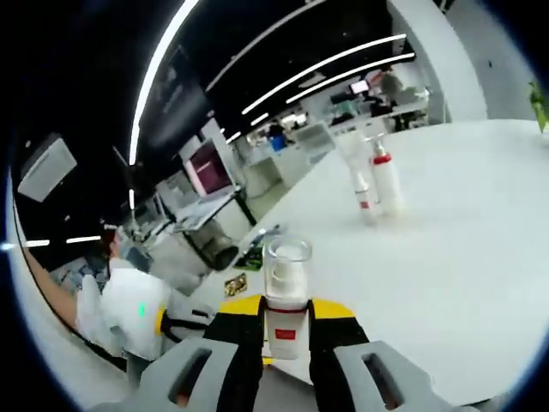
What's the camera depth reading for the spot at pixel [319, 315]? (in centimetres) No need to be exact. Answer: around 8 cm
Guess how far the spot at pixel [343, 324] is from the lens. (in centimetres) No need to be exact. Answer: around 7 cm
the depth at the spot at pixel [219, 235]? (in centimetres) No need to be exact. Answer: around 203 cm
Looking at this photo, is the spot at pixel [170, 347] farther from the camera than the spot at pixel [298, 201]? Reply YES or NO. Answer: NO
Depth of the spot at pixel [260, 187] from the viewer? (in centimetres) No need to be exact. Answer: around 365 cm
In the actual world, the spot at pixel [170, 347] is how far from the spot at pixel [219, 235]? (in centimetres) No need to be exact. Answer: around 204 cm
